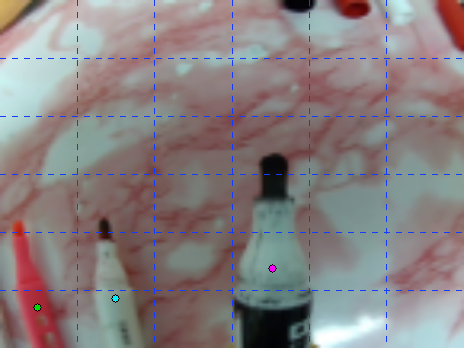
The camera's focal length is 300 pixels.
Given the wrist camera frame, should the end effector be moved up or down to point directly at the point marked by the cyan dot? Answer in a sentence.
The gripper should go up.
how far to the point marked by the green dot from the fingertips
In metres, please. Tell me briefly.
Something like 0.090 m.
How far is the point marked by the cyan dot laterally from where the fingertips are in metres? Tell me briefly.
Estimate: 0.047 m to the left.
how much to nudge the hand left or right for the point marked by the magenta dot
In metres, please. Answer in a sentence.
My estimate is 0.005 m to the right.
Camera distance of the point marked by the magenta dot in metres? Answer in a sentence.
I'd say 0.049 m.
